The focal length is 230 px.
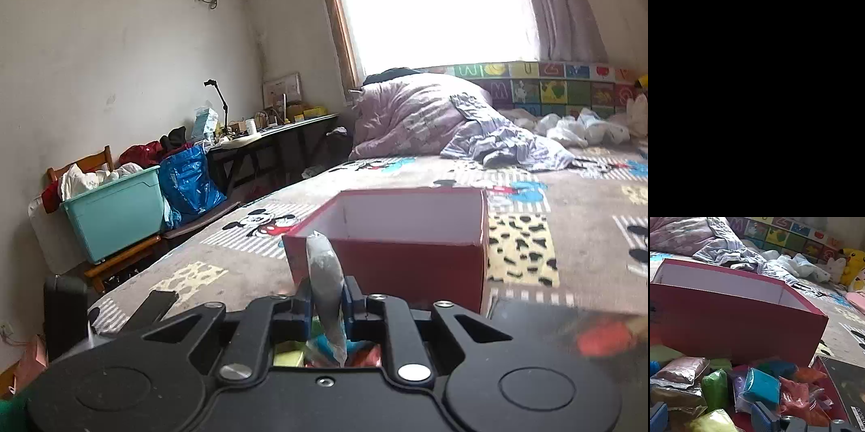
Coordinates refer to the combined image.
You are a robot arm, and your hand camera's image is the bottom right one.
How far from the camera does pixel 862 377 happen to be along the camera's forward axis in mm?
385

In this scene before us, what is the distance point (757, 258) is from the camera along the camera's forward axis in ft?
3.996

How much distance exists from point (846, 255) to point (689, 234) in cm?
136.0

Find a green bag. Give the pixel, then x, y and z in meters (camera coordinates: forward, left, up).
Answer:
(715, 390), at (0.216, 0.041, -0.064)

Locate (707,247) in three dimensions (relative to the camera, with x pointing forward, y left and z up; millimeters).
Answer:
(1166, 249, 420)

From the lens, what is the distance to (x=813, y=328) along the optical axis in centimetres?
35.6

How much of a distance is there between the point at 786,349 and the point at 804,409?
12.3 cm

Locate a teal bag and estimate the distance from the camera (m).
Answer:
[761,386], 0.229 m

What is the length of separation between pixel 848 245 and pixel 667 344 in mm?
2073

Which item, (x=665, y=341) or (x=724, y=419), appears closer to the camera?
(x=724, y=419)

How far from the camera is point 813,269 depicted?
5.015ft

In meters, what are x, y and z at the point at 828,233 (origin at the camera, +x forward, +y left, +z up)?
(1.874, -0.660, 0.812)

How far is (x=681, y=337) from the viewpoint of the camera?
0.300 metres

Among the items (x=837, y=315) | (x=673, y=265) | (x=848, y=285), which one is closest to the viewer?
(x=673, y=265)

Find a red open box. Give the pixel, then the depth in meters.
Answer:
[730, 325], 0.312 meters

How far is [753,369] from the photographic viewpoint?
0.840 ft

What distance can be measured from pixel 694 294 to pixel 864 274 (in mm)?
1644

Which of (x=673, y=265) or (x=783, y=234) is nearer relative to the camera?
(x=673, y=265)

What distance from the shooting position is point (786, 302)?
509mm

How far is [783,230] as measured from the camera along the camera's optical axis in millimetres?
1771
